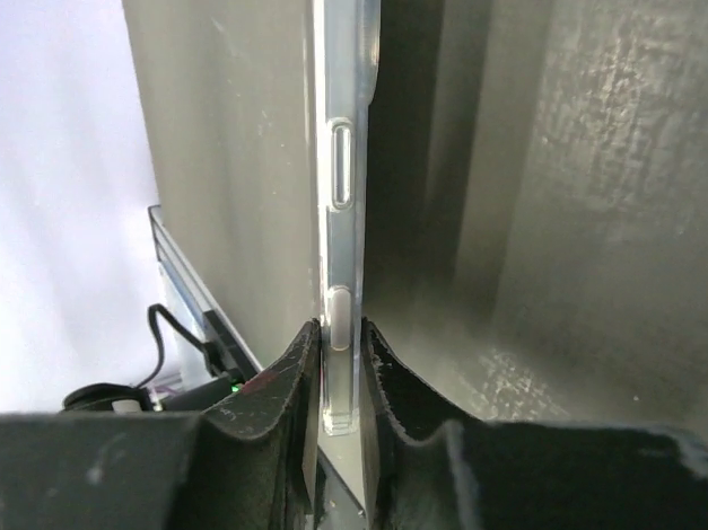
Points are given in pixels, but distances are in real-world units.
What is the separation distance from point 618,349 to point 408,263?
69 millimetres

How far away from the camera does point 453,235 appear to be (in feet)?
0.420

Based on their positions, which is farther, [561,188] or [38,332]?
[38,332]

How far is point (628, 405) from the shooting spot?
0.097 m

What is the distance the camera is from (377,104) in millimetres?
140

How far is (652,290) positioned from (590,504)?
0.072 meters

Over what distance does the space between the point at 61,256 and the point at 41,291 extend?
5.0cm

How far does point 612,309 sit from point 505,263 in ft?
0.092

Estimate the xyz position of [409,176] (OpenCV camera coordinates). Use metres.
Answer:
(0.017, -0.027, 0.137)

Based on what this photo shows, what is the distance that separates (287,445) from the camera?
0.205 feet

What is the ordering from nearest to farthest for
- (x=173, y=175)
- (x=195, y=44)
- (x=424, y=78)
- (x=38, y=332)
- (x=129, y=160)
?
(x=424, y=78), (x=195, y=44), (x=173, y=175), (x=129, y=160), (x=38, y=332)

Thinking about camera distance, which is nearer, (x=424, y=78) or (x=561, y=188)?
(x=561, y=188)

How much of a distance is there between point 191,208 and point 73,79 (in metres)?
0.197

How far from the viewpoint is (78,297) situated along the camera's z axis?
54.0 cm

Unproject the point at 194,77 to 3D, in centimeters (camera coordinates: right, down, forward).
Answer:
(-10.1, -11.9, 28.0)

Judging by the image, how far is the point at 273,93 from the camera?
7.76 inches

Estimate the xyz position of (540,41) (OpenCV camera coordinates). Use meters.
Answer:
(0.039, -0.047, 0.092)

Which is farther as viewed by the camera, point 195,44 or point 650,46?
point 195,44

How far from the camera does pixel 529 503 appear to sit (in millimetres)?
30

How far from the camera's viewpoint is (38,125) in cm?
43.3

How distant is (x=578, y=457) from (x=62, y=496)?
0.120 ft

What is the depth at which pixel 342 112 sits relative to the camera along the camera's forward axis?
108 millimetres

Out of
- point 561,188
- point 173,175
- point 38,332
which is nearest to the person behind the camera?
point 561,188
